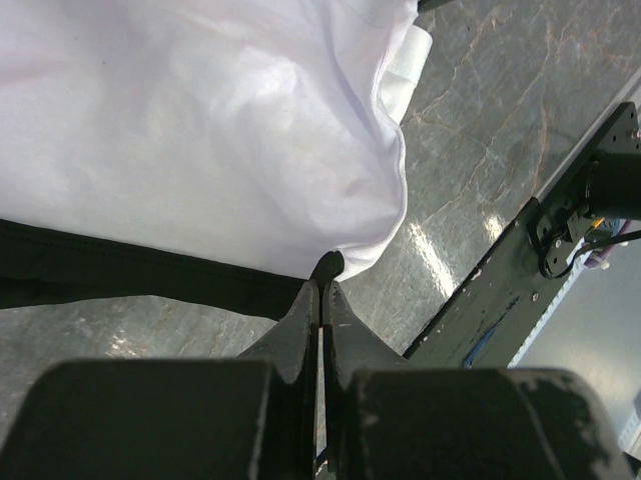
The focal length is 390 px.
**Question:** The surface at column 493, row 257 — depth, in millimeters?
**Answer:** About 338 mm from the camera.

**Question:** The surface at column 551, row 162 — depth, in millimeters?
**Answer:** About 363 mm from the camera.

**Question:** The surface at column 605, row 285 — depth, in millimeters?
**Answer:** About 464 mm from the camera.

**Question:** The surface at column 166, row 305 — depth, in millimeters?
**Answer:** About 200 mm from the camera.

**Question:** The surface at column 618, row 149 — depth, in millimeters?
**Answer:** About 407 mm from the camera.

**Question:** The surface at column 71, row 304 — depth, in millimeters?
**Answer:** About 177 mm from the camera.

